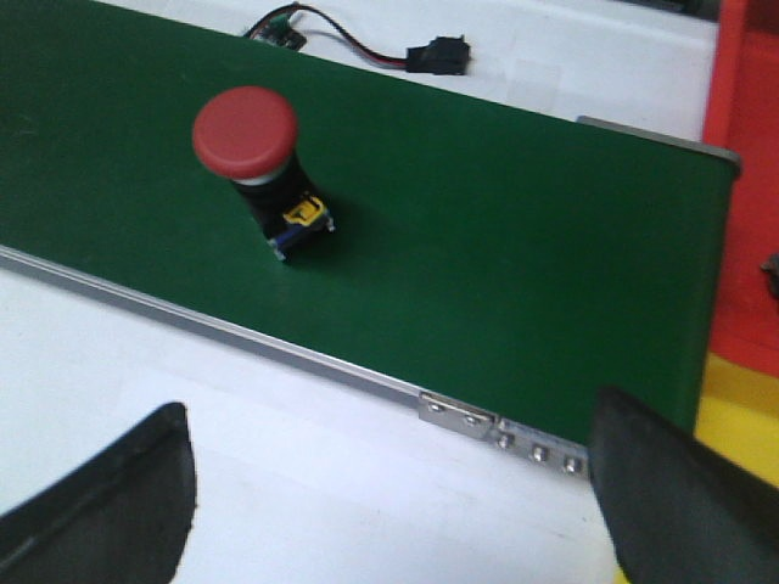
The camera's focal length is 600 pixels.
(1) From the tips of the fingers, how far is it to the yellow tray near x=740, y=421?
a) 41.5 centimeters
b) 16.5 centimeters
c) 26.2 centimeters
Solution: c
(2) In the gripper frame, how far must I translate up or down so I'm aligned with the red button near x=248, y=132?
a) down: 4.4 centimeters
b) up: 4.4 centimeters
Solution: b
(3) How far away from the viewer does the red button near x=248, y=132 sit?
a) 13.4 centimeters
b) 8.3 centimeters
c) 21.8 centimeters
d) 35.5 centimeters
Solution: c
(4) How big is the sideways gap from the hand to the red button near x=248, y=132, and which way?
a) right: 5.4 centimeters
b) left: 5.4 centimeters
Solution: b
